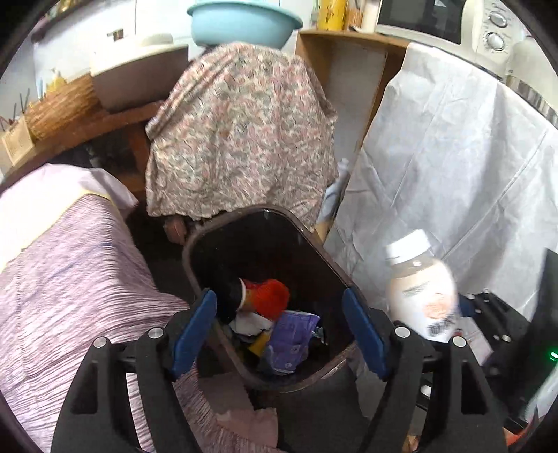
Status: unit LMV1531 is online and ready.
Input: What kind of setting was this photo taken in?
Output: A cluttered indoor room
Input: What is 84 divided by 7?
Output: 84 divided by 7 is 12.
Input: Could you estimate how far the spot @ [453, 174] is from the camera?
Output: 25.5 centimeters
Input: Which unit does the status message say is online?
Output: The unit that is online is LMV1531.
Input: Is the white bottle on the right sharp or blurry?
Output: The white bottle looks somewhat blurry.
Input: How far does the camera sit from pixel [226, 343]?
Output: 23.7 centimeters
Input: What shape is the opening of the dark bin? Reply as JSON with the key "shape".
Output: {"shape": "oval"}
Input: Is the camera closer to the paisley cloth @ [241, 139] than to the purple packet @ [293, 334]? Return a boolean.
Output: false
Input: What distance separates pixel [142, 225] from the camera?
Output: 68.3 centimeters
